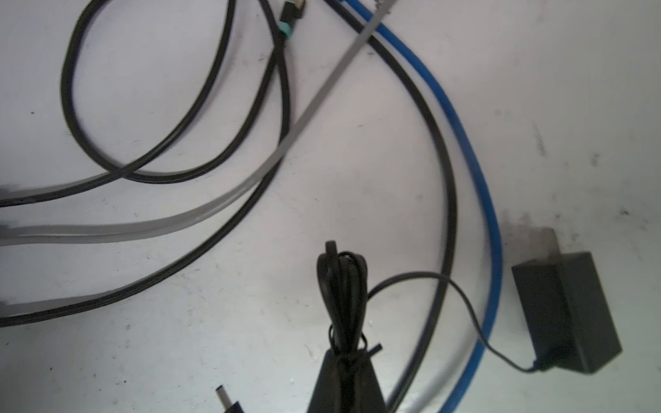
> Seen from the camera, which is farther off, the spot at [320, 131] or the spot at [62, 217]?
the spot at [62, 217]
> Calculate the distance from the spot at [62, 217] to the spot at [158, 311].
0.119 meters
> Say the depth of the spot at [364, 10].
0.201 meters
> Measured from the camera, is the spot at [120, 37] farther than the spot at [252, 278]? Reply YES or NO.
YES
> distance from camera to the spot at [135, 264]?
0.216 meters
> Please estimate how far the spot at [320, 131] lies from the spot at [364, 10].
0.091 meters
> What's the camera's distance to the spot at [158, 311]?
0.206 meters
